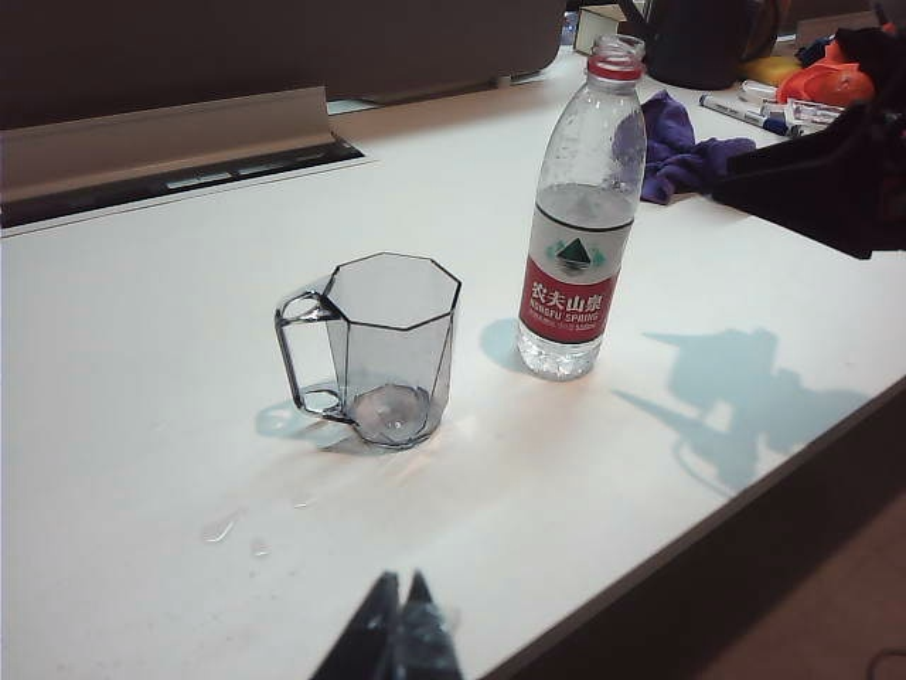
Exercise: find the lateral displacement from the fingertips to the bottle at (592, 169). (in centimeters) It comes to 8.0 cm to the right.
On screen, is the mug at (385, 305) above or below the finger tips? In the image, the mug at (385, 305) is above the finger tips.
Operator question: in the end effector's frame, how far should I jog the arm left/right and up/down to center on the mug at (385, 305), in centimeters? Move 4.4 cm to the left and 9.7 cm down.
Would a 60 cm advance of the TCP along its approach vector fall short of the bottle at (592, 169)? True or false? false
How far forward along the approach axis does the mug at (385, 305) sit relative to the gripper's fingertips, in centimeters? Something like 30.0 cm.
